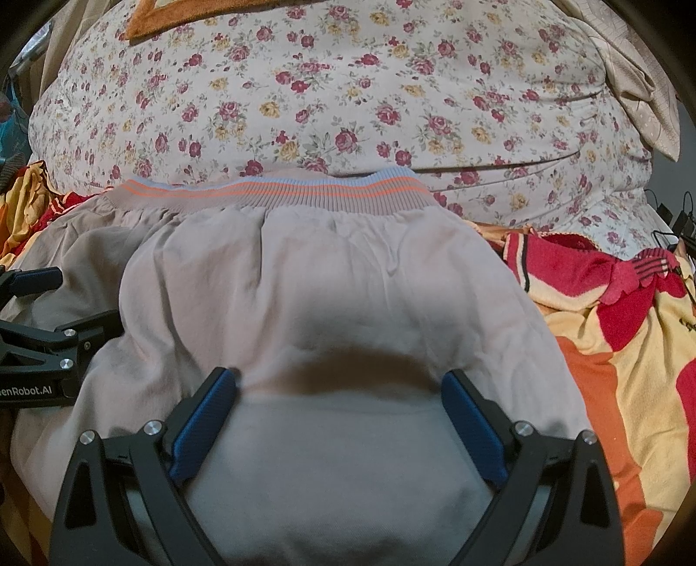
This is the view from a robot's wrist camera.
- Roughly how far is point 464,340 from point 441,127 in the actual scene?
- 10.6 inches
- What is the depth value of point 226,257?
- 4.9 inches
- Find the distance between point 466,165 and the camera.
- 10.1 inches
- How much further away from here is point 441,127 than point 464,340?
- 5.4 inches
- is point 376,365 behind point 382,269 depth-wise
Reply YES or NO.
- NO
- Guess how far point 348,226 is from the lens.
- 6.4 inches
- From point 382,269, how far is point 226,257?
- 3.2 inches
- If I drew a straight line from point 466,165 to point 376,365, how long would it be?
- 10.7 inches
